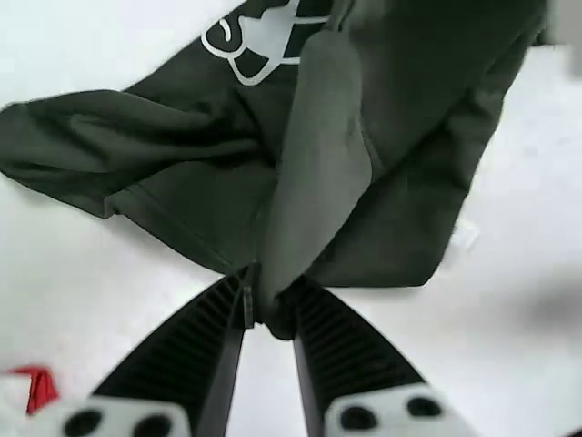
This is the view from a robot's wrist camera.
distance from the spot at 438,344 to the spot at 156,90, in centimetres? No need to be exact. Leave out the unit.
24

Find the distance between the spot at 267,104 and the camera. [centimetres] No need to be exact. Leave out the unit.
24

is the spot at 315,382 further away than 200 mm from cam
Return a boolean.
false

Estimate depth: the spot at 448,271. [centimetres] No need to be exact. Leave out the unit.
26

